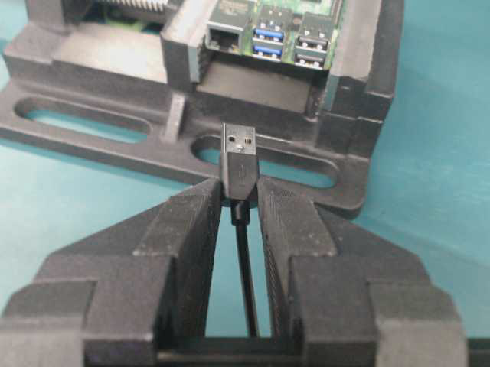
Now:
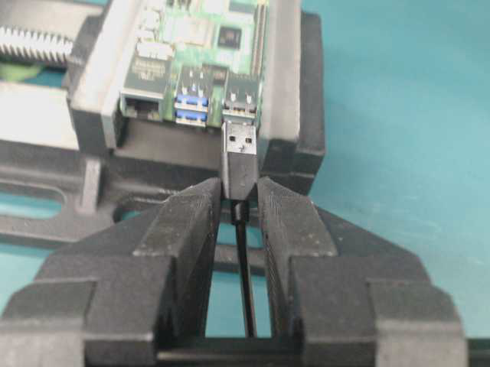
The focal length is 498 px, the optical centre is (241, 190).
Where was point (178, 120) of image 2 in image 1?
[255, 54]
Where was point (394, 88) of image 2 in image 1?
[481, 64]
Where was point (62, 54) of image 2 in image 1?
[161, 4]
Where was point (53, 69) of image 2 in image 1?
[154, 27]
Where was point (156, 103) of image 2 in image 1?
[236, 35]
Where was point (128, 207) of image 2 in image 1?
[205, 142]
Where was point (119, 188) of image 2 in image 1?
[199, 123]
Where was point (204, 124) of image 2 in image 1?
[278, 59]
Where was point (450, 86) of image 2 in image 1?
out of view
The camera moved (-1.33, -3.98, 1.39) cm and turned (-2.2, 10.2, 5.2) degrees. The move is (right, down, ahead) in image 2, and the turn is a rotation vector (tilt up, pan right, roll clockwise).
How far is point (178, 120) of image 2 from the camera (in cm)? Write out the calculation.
Match in image 1: (255, 54)
Lens distortion: small
Without the rotation = (255, 54) rotated by (2.2, -10.2, -5.2) degrees = (152, 35)
Shift in y = 35 - 120 = -85 px
Pixels from centre = 35 - 190 = -155 px
Depth = (focal length × move down - pixels from centre × move ahead) / shift = (498 × (-3.98) - (-155) × 1.39) / (-85) = (-1982.04 - (-215.45)) / (-85) = -1766.59 / (-85) = 20.8 cm
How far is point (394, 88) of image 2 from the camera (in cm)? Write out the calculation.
Match in image 1: (481, 64)
Lens distortion: small
Without the rotation = (481, 64) rotated by (2.2, -10.2, -5.2) degrees = (369, 36)
Shift in y = 36 - 88 = -52 px
Pixels from centre = 36 - 190 = -154 px
Depth = (focal length × move down - pixels from centre × move ahead) / shift = (498 × (-3.98) - (-154) × 1.39) / (-52) = (-1982.04 - (-214.06)) / (-52) = -1767.98 / (-52) = 34.0 cm
